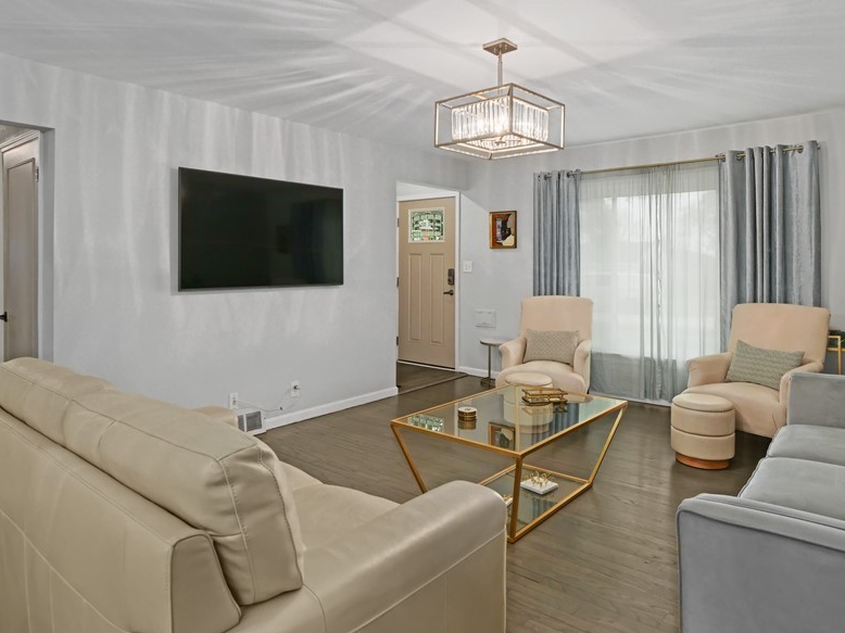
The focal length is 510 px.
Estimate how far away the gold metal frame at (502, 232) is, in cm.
560.1
